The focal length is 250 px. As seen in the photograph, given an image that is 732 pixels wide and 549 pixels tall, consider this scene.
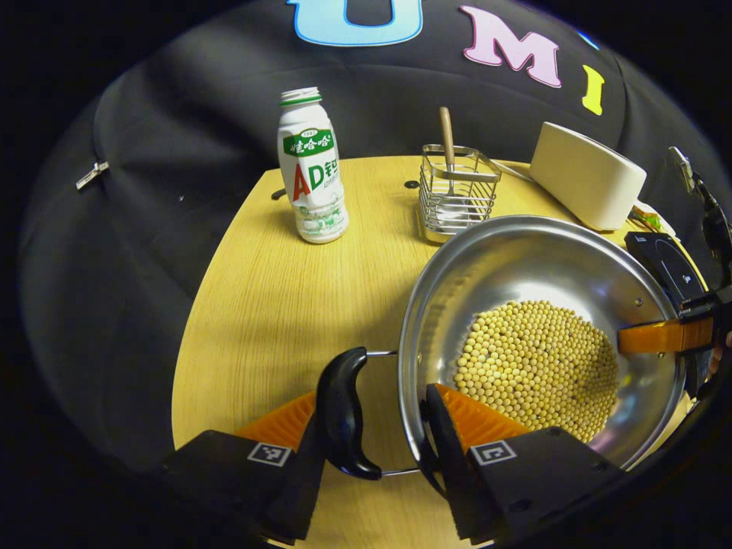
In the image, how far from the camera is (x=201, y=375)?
15.8 cm

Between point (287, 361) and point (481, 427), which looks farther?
point (287, 361)

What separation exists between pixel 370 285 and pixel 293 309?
0.246 ft

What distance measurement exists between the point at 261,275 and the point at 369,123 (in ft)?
1.48

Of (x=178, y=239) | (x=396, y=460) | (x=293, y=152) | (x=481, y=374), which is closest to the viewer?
(x=396, y=460)

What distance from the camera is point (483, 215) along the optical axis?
242mm

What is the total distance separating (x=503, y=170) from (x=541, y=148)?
0.11 meters

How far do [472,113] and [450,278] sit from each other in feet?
1.91

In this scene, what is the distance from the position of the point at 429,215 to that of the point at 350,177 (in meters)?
0.22

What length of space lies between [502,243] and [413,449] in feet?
0.56

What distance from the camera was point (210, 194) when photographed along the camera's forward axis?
0.47 meters

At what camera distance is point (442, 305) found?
0.16 m

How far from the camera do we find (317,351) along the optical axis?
0.589 ft

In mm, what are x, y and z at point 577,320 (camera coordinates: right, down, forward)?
(206, 51, 168)

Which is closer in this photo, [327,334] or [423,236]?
[327,334]

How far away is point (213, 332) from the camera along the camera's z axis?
0.622 feet

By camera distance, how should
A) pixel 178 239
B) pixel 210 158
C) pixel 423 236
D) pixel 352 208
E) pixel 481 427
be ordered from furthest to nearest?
pixel 178 239
pixel 210 158
pixel 352 208
pixel 423 236
pixel 481 427

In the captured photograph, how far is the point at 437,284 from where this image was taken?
14.2 cm

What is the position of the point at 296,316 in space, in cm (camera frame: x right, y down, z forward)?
(-6.1, 4.1, 20.4)

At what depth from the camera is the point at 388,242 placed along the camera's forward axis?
26.9cm

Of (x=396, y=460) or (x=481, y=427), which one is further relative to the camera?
(x=396, y=460)

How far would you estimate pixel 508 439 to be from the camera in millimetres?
57

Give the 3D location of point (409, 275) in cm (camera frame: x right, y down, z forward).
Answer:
(4.2, 0.1, 23.3)
